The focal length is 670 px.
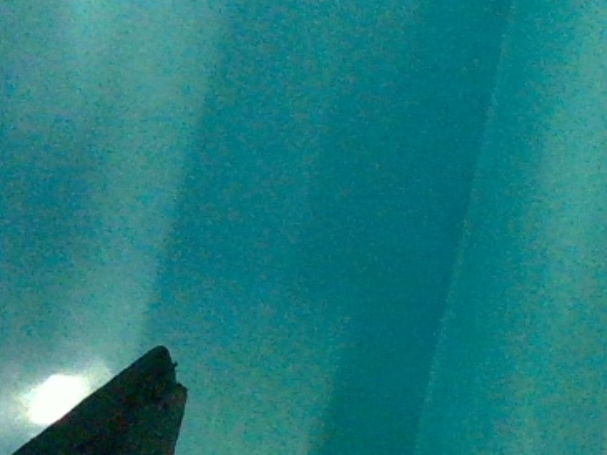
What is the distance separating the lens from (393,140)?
0.546ft

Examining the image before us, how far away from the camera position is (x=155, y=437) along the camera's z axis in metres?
0.10

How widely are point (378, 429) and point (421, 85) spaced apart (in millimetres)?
86

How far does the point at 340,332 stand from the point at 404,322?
16 millimetres

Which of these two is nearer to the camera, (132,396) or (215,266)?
(132,396)

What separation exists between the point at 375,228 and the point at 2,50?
0.11 metres

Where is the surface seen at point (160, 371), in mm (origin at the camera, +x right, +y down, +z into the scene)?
(-20, 20, 97)

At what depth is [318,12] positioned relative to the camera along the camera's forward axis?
17.1cm

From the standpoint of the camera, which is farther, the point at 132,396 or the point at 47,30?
the point at 47,30

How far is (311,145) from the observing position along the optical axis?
16.9 cm

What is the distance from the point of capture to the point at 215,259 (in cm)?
16.9

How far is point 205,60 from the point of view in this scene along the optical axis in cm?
17.3

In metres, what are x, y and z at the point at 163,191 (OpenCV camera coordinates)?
(-0.034, -0.009, 0.172)

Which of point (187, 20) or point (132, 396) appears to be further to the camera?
point (187, 20)

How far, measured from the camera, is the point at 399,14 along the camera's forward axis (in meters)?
0.17

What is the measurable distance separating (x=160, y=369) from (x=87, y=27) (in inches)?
4.44

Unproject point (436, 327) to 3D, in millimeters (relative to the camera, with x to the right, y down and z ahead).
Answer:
(33, 25, 161)

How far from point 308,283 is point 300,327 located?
11mm

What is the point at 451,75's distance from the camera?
0.544ft

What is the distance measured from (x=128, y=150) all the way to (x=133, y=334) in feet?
0.15

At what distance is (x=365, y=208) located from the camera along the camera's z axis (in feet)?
0.54
